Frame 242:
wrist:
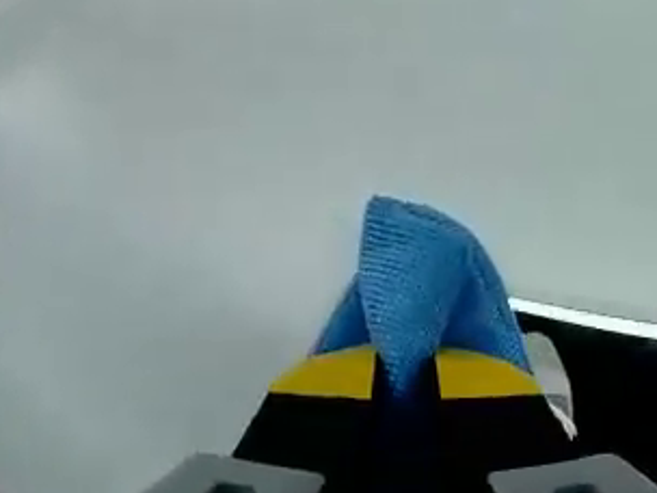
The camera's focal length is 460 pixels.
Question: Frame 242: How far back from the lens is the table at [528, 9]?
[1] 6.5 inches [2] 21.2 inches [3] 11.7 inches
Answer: [1]

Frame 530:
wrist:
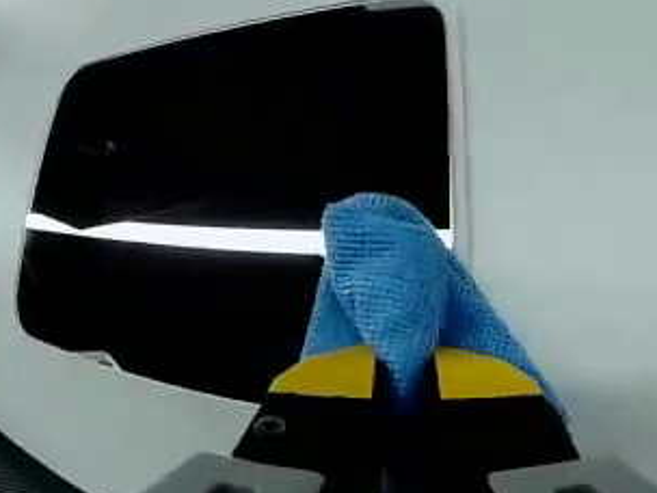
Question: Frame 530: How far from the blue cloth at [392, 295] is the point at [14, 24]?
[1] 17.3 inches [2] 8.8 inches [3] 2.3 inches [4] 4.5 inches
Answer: [1]

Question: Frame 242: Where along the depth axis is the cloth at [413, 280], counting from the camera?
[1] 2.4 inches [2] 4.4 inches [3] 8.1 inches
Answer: [2]

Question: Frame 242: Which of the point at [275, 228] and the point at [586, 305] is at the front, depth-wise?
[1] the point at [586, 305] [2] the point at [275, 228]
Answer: [1]

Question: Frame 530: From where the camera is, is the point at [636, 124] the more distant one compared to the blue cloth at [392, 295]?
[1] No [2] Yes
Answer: [2]

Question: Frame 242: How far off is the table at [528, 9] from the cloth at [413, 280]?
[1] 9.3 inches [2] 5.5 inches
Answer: [2]

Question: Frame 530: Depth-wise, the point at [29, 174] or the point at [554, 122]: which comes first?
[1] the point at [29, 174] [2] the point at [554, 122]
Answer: [2]

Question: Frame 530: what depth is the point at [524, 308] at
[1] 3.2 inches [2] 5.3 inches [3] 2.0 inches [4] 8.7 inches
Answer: [2]

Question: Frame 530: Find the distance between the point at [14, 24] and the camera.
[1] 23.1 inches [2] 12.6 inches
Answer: [2]

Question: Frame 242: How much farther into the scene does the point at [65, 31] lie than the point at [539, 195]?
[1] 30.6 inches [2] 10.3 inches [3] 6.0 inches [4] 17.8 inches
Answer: [3]

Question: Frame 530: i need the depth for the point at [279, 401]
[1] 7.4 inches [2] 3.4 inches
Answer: [2]

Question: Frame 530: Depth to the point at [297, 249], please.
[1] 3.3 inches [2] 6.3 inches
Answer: [2]

